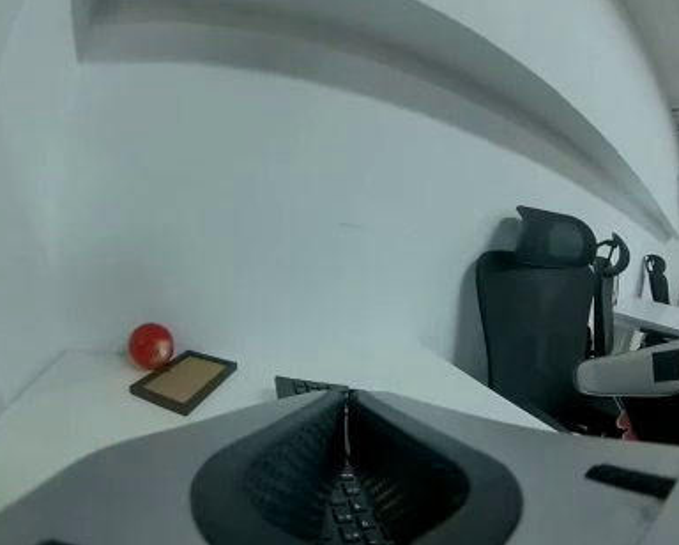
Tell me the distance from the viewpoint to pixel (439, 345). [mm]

The depth is 744 millimeters.

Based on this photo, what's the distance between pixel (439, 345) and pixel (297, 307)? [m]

0.442 meters or so.

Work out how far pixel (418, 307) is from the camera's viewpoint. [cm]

Around 69.1 centimeters.

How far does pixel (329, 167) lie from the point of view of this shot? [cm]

It's roughly 54.7 centimeters from the lens.

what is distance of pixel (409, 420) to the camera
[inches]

It's 2.9 inches away.

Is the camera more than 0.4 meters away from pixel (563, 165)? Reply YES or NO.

YES

